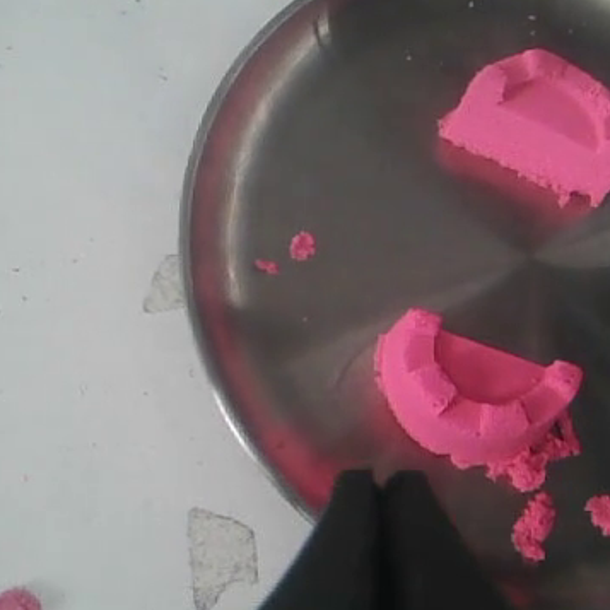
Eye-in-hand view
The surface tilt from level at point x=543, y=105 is 16°.
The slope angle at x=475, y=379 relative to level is 13°.
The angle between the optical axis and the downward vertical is 20°.
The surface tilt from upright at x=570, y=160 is 41°.
